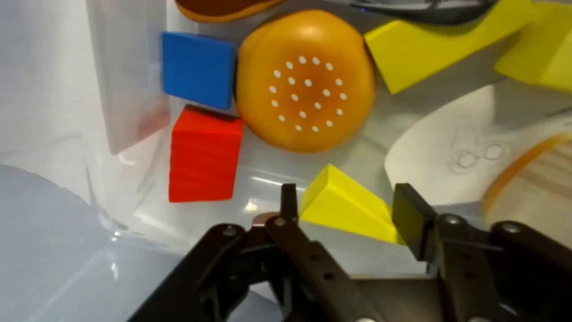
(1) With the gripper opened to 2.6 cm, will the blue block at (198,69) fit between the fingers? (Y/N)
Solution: N
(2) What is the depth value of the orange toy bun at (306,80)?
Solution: The estimated depth of the orange toy bun at (306,80) from the camera is 15.4 cm.
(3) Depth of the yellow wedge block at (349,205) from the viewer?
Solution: The z-distance from the camera to the yellow wedge block at (349,205) is 16.0 cm.
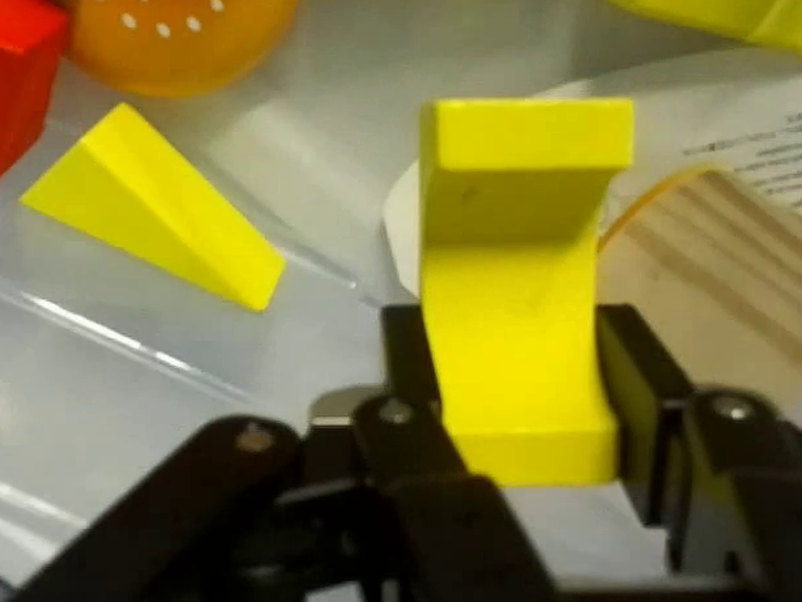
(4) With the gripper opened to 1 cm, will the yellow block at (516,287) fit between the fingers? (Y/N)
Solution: N
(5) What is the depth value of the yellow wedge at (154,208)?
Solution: The estimated depth of the yellow wedge at (154,208) from the camera is 23.6 cm.
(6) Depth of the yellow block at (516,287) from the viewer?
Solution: The z-distance from the camera to the yellow block at (516,287) is 16.9 cm.
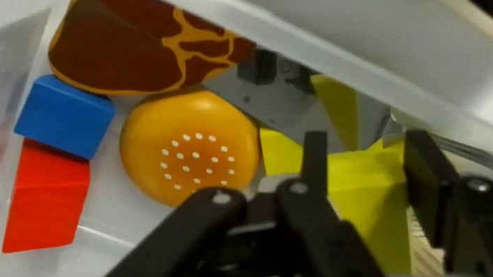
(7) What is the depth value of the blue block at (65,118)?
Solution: The estimated depth of the blue block at (65,118) from the camera is 23.0 cm.
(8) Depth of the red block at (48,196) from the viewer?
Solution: The z-distance from the camera to the red block at (48,196) is 23.4 cm.
